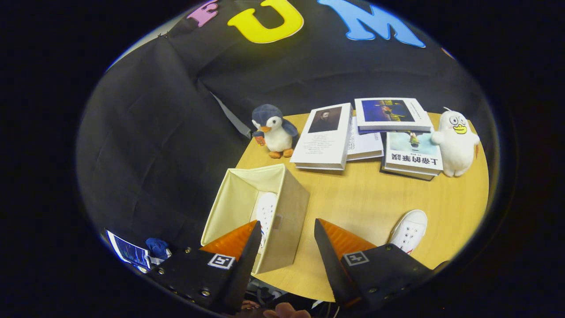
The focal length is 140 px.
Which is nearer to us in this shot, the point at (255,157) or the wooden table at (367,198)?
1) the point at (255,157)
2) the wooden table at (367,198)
2
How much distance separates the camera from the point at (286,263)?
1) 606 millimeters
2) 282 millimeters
2
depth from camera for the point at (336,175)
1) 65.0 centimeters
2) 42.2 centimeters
2
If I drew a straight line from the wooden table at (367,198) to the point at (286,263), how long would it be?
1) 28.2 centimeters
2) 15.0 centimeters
1
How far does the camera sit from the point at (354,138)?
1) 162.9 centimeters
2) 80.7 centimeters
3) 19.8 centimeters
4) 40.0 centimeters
4
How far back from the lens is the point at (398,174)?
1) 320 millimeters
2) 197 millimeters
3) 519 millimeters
1
